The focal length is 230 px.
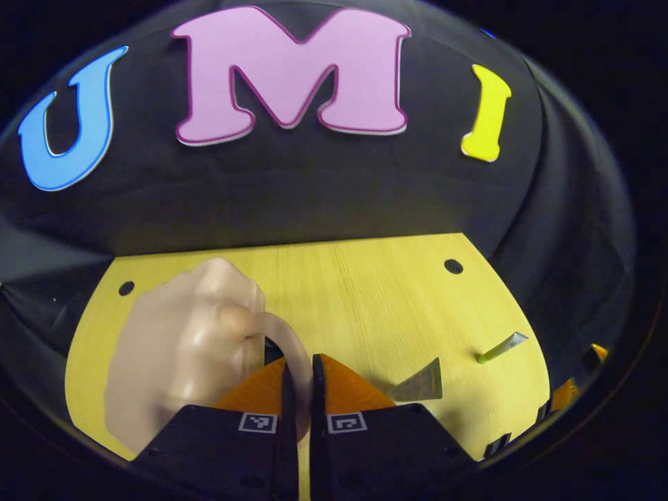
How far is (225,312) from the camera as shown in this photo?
14.4 cm

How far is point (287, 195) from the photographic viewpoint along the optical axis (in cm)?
39.3

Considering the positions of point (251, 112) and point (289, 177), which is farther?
point (289, 177)

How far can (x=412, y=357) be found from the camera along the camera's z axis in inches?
12.96

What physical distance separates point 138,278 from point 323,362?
54.9cm

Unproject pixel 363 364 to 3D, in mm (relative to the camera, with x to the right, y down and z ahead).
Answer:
(54, 207, 316)

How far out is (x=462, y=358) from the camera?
323 millimetres

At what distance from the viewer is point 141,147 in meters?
0.216

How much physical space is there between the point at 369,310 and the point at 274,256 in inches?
9.74

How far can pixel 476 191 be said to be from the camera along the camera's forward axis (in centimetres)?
47.1

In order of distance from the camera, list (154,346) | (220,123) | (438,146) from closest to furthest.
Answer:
(154,346), (220,123), (438,146)

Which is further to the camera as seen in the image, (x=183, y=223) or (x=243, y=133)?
(x=183, y=223)

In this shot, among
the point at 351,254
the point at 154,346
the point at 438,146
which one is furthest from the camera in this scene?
the point at 351,254

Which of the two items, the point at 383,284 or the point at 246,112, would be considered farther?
the point at 383,284

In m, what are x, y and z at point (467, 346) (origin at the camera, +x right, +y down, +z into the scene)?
(0.272, 0.207, 0.344)

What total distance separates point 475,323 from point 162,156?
693 millimetres

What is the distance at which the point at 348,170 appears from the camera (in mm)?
375

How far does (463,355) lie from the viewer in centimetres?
32.7

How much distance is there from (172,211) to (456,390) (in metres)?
0.648

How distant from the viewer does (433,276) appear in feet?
1.592

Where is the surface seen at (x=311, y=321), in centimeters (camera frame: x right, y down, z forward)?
(-3.8, 14.2, 37.5)

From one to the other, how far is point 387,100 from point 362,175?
0.551ft
